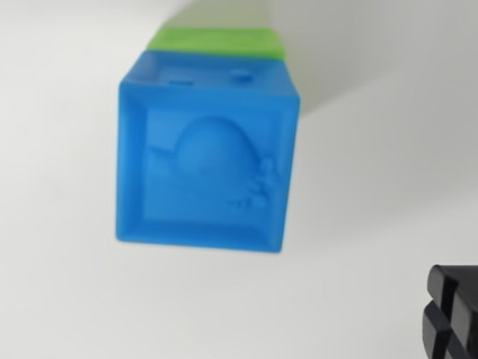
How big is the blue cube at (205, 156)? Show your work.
Physical size ≈ 6.7 cm
Edges: (199, 245), (212, 56)
Size in pixels = √((212 − 199)² + (245 − 56)²) = 189 px
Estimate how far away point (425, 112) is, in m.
0.277
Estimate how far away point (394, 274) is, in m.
0.304
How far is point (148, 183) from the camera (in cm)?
17.9
